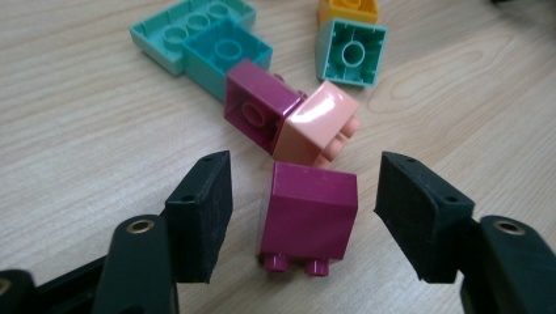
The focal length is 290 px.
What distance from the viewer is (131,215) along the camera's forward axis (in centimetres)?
11.5

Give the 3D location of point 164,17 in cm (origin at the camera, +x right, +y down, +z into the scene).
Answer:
(-6.2, -7.6, 15.4)

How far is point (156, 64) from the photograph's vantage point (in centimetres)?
15.2

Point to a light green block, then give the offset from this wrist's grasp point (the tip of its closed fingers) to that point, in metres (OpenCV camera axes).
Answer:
(350,54), offset (0.032, -0.067, 0.051)

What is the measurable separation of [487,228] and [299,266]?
0.073 meters

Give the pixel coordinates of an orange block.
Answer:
(348, 9)

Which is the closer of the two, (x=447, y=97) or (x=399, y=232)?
(x=399, y=232)

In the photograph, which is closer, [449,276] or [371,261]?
[449,276]

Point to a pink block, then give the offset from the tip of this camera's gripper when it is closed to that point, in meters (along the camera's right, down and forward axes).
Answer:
(315, 127), offset (0.005, -0.019, 0.001)

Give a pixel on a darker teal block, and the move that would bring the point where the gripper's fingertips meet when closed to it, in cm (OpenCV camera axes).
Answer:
(226,54), offset (-3.6, -6.0, 3.0)

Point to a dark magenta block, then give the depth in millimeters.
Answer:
(308,216), 101 millimeters

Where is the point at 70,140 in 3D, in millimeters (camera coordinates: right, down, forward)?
(-92, -7, 124)

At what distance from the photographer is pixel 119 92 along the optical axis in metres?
0.140

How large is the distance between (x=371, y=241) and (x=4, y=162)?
158 mm

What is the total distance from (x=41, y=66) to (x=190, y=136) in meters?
0.082

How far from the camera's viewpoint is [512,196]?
15.7 cm

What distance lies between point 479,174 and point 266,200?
130 millimetres

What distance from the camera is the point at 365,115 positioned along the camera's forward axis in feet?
0.538

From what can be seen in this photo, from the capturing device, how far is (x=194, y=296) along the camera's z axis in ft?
0.347

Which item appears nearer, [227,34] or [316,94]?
[316,94]

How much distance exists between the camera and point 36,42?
0.473 ft

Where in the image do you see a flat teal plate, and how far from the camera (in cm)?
(190, 26), 15.3 cm

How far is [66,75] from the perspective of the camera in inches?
5.47
